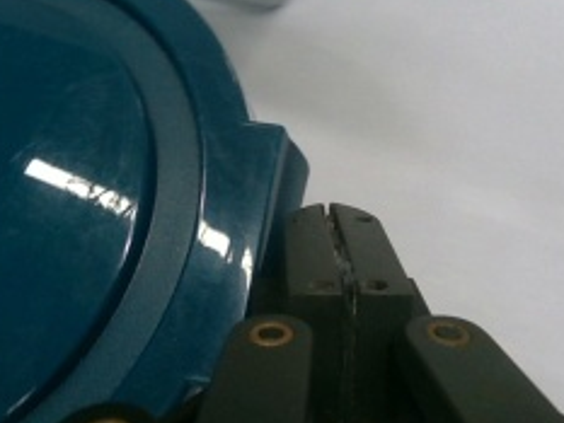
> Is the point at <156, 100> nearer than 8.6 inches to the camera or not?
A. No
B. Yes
B
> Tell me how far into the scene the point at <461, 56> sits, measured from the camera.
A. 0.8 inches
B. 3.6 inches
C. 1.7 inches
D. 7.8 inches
D
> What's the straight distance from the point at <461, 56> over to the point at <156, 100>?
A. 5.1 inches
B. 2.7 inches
A
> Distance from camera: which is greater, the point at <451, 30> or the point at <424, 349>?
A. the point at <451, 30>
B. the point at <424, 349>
A
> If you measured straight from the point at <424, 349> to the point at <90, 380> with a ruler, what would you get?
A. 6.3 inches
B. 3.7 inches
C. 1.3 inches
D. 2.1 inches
D
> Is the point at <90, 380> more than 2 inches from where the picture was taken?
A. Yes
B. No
A
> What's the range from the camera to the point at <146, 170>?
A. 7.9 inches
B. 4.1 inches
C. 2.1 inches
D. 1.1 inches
B
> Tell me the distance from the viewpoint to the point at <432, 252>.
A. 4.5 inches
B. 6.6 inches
B
